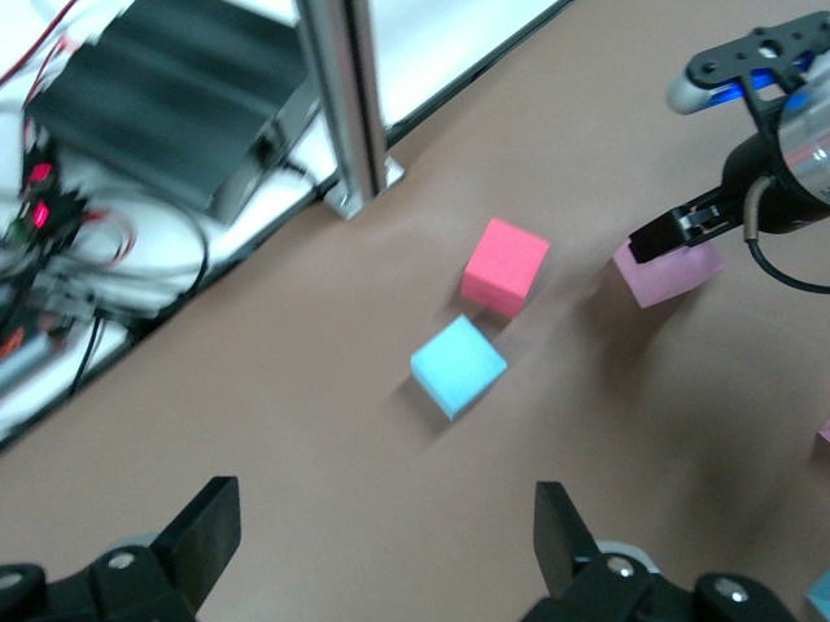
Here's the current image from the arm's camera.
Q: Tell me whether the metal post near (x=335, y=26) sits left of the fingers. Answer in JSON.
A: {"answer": true}
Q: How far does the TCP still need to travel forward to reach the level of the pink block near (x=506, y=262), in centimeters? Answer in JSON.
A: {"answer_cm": 30.3}
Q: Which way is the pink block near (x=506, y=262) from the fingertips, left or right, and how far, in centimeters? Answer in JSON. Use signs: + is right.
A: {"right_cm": 8.9}
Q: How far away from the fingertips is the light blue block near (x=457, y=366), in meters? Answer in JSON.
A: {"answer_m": 0.269}
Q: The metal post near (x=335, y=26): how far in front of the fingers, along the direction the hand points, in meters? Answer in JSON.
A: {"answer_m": 0.184}
